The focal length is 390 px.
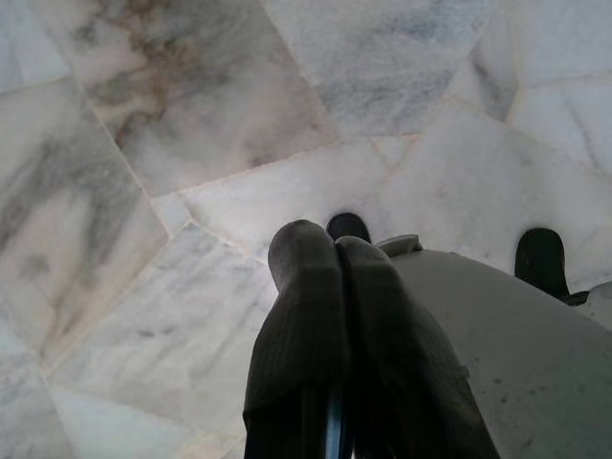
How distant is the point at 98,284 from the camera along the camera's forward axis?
64.7cm

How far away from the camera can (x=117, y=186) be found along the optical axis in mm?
625

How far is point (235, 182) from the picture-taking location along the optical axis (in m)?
0.613

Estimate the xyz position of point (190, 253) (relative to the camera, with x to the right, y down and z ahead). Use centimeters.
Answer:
(-18.9, 3.7, 63.3)

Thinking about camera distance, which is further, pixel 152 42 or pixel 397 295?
pixel 152 42

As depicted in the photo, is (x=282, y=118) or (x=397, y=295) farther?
(x=282, y=118)

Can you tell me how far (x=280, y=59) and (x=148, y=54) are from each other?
0.675ft

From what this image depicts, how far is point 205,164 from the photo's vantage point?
0.613 metres

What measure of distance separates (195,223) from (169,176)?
0.085 metres

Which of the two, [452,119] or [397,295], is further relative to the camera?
[452,119]

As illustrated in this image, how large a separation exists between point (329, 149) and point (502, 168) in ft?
0.886

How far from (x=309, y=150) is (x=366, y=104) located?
112 mm

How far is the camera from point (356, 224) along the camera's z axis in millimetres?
604

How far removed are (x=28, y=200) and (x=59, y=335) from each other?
23.3 cm

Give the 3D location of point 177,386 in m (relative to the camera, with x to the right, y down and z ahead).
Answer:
(-0.222, 0.267, 0.667)

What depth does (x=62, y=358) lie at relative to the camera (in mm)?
667

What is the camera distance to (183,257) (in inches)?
24.98

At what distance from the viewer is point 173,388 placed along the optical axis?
2.190ft

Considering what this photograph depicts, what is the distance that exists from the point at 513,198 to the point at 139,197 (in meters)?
0.594

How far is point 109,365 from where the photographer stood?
0.666 m

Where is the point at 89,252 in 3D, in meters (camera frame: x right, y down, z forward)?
(-0.360, 0.036, 0.641)
